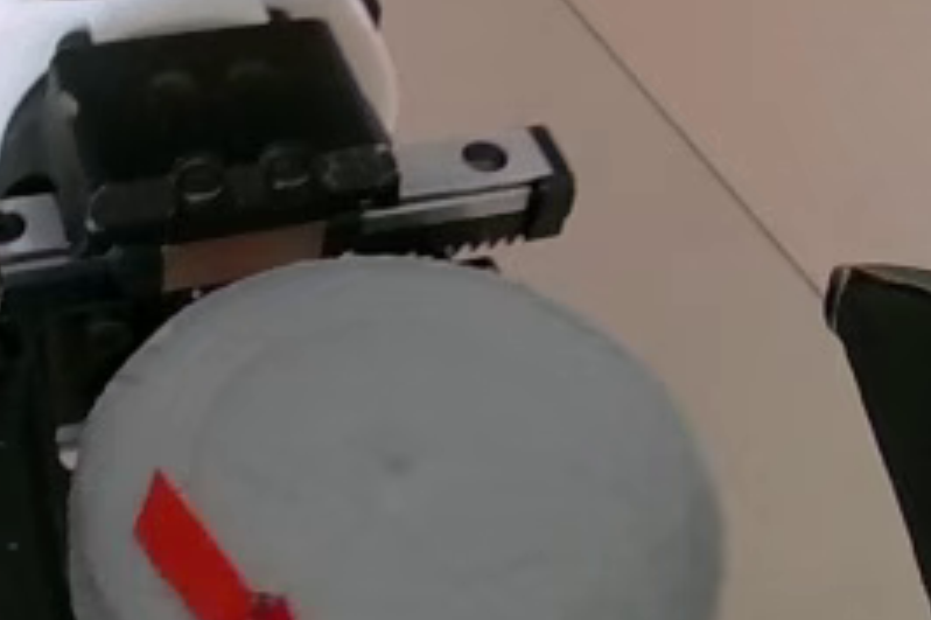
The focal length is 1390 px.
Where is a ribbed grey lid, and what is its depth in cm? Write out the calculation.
Location: (386, 544)
Endpoints: (75, 614), (715, 614)
Apparent span = 715 - 75 = 640 px
Physical span: about 4.5 cm
Distance = focal length * physical span / apparent span = 1390 * 4.5 / 640 = 9.8 cm
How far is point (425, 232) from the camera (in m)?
0.16
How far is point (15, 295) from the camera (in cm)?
14.8
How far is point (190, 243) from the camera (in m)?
0.15
